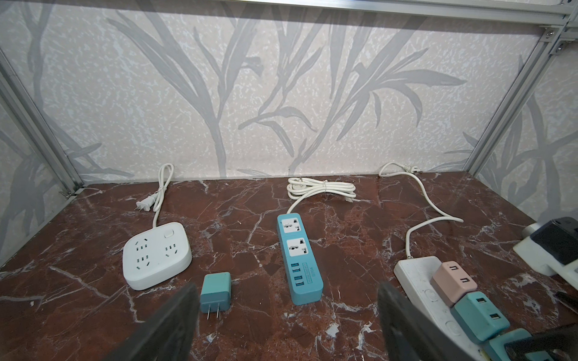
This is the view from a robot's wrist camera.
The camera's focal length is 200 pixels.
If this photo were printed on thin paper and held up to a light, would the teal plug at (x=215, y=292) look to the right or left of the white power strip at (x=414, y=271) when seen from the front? Left.
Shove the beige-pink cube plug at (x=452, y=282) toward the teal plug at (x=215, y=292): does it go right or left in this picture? Left.
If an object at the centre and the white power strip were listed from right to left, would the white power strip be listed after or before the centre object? Before.
